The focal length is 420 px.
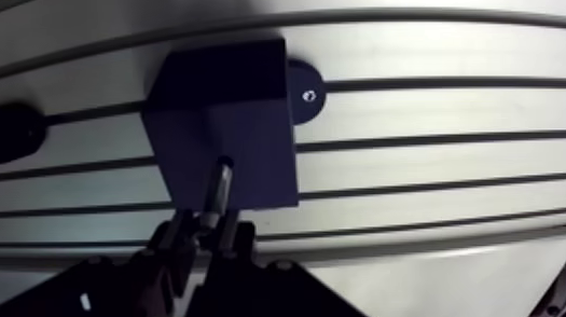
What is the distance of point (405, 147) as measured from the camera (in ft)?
0.99

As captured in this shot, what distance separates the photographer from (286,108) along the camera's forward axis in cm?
19.8

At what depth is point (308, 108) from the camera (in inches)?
10.43

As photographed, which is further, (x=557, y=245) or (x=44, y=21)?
(x=557, y=245)

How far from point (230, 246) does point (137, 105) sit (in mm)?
178

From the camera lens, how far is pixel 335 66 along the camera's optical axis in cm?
25.9

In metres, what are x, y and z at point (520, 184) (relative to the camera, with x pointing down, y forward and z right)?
(0.021, 0.328, 0.214)

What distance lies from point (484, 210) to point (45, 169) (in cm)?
39.9

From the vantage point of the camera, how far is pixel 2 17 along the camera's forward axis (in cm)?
22.4

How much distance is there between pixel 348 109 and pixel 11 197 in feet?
1.05

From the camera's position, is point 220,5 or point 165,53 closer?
point 220,5

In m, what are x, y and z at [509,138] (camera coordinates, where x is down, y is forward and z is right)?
(-0.018, 0.297, 0.182)

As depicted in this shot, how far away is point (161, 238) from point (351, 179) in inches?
7.80

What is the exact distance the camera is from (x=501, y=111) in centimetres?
27.9

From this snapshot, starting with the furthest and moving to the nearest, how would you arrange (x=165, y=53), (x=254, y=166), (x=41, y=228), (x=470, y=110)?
1. (x=41, y=228)
2. (x=470, y=110)
3. (x=165, y=53)
4. (x=254, y=166)

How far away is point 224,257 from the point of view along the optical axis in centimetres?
13.3

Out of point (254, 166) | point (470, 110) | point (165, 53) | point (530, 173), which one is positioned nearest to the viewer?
point (254, 166)

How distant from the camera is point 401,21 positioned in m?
0.24

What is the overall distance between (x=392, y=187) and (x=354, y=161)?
50mm

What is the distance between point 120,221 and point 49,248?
11.4cm

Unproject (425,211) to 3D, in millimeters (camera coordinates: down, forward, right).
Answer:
(46, 348, 126)

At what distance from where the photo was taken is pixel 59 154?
0.30 meters

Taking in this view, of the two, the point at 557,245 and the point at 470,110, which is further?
the point at 557,245
